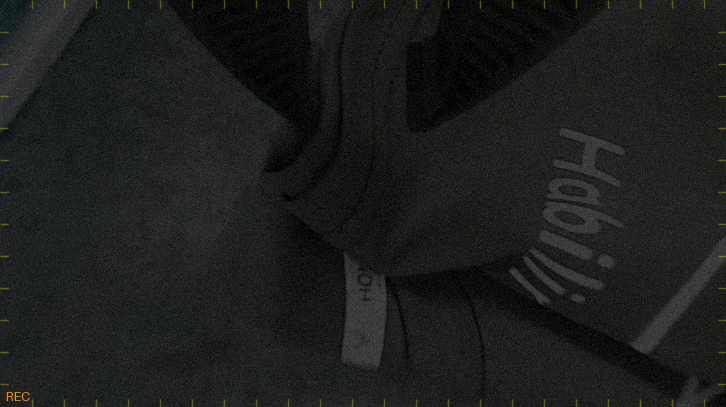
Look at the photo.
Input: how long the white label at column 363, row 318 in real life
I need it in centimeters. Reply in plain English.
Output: The length of the white label at column 363, row 318 is about 2.5 cm.
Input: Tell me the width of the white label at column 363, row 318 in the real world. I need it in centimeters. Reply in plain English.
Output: From the image, the width of the white label at column 363, row 318 is estimated at 1.1 cm.
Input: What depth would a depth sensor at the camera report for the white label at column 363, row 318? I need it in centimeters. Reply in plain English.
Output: The camera is separated from the white label at column 363, row 318 by 15.0 cm.
